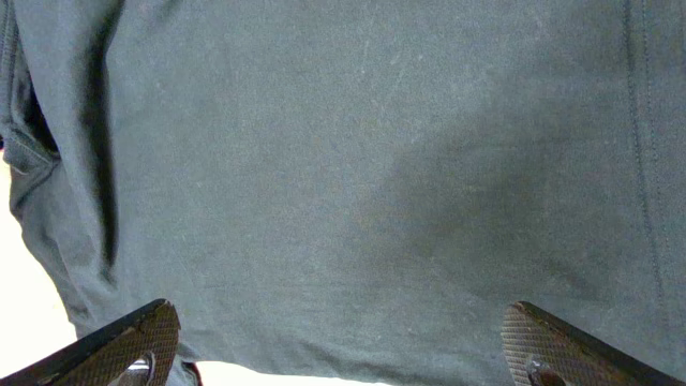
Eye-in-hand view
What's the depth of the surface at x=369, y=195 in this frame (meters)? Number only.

0.221

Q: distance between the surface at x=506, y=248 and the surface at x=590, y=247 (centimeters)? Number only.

3.9

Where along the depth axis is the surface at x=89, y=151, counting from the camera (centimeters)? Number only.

32.0

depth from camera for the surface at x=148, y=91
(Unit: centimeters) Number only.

28.2

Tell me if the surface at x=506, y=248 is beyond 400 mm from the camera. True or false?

false

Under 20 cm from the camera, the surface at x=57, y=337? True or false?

false

